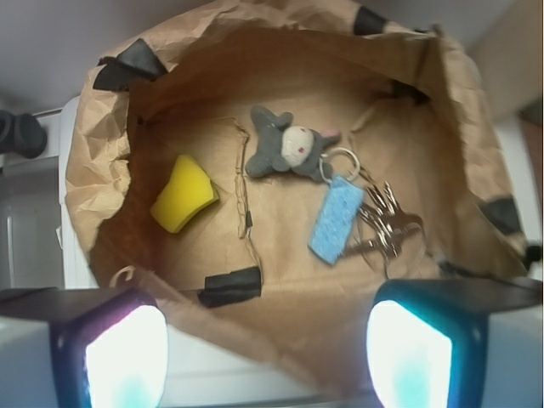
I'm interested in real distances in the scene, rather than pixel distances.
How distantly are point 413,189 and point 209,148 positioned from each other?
0.192 meters

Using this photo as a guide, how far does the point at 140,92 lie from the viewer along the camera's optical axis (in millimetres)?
207

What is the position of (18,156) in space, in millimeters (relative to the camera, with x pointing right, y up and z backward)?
(-268, 56, -291)

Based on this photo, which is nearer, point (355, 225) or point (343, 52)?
point (343, 52)

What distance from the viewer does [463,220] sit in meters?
0.209

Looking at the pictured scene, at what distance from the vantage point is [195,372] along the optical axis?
242 mm

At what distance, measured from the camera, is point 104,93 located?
0.483ft

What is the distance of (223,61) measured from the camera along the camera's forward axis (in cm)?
22.8

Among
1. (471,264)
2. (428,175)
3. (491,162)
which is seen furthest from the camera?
(428,175)

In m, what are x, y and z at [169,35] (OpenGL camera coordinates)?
(-0.053, 0.103, -0.162)

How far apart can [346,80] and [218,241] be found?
0.623 feet

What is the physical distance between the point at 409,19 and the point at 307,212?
18.5 cm

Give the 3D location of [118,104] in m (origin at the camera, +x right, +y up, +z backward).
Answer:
(-0.076, 0.056, -0.149)

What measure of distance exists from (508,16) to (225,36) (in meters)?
0.238

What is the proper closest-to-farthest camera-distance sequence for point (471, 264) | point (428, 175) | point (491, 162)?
point (491, 162)
point (471, 264)
point (428, 175)

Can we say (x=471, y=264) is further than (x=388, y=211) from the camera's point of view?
No

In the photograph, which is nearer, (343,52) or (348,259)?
(343,52)

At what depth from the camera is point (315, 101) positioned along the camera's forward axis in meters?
0.264

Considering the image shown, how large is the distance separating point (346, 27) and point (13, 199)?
0.418 meters

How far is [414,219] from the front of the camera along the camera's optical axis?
0.248 m

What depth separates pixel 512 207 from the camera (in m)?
0.136

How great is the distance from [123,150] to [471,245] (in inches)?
9.48

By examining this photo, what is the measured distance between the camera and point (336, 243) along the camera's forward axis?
230mm
